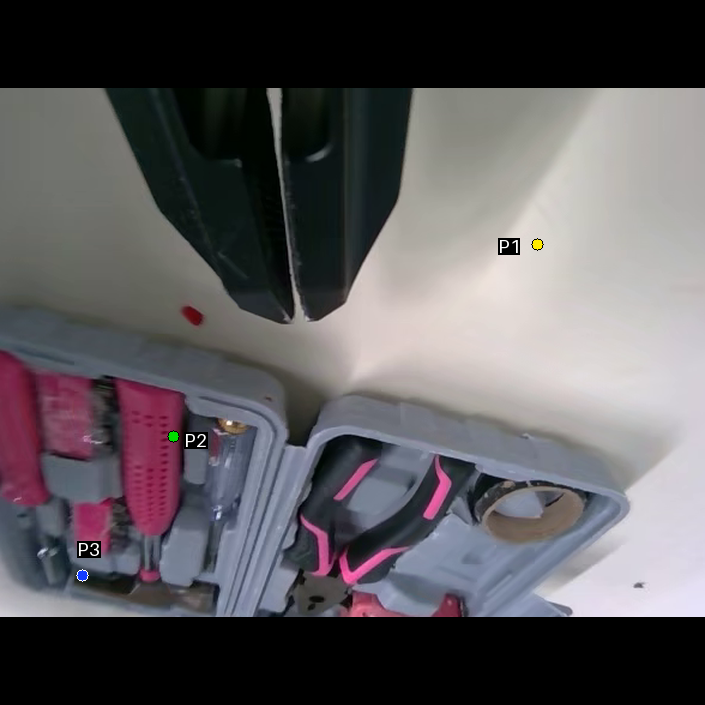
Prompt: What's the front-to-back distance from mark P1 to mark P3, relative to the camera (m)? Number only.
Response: 0.118

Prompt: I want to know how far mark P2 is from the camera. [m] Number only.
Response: 0.165

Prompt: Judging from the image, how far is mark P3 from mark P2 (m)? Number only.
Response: 0.144

